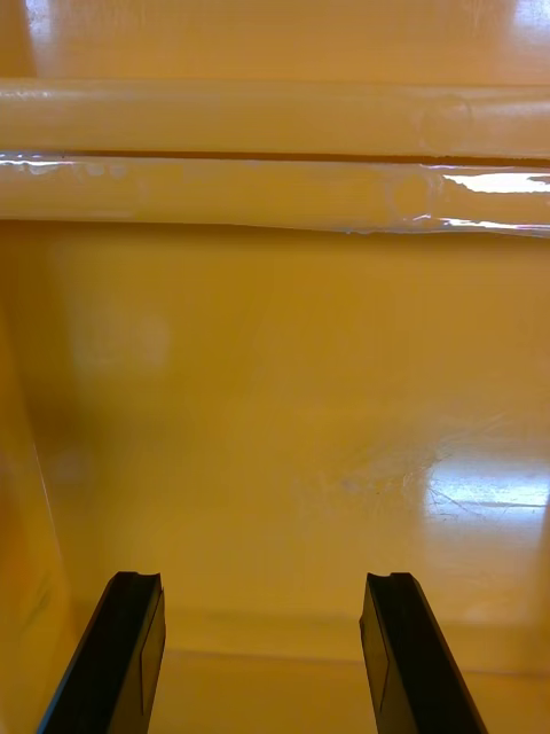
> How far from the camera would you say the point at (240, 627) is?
About 27.2 cm.
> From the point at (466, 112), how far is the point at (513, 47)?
About 7.7 cm.
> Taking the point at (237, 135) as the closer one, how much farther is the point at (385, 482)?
About 11.8 cm.
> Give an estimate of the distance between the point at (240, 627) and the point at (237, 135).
About 27.0 cm.
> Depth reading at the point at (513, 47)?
About 15.0 cm.
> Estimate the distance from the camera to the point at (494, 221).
About 11.2 cm.
